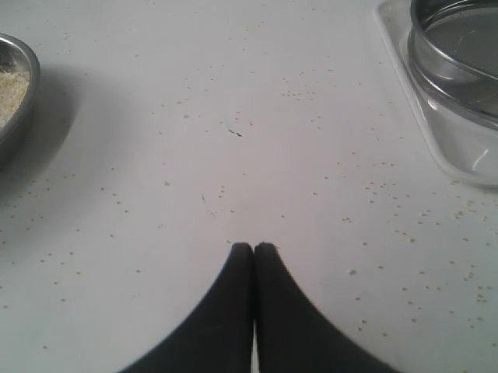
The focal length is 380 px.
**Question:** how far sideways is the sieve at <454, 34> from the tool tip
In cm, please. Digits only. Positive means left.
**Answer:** -20.4

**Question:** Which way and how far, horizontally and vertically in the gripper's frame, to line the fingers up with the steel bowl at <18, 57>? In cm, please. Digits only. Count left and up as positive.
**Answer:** (21.8, 4.2)

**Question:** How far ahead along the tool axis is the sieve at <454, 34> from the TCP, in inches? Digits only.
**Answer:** 12.1

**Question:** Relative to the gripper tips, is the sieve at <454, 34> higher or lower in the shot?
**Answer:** higher

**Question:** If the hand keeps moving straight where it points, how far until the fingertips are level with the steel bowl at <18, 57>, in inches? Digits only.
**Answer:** 10.9

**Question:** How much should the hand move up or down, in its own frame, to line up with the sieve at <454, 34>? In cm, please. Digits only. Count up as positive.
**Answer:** 6.2

